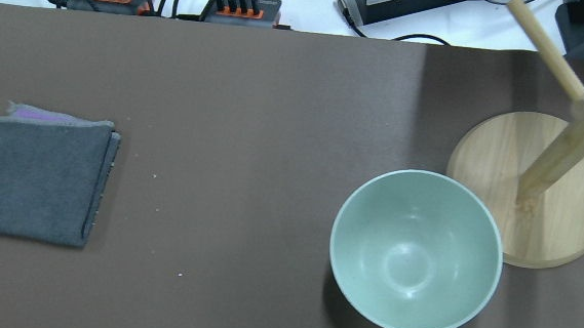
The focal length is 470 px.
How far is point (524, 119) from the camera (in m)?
0.452
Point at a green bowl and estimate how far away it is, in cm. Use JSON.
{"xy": [416, 243], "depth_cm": 42.4}
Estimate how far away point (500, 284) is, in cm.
42.2
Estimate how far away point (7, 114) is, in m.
0.484
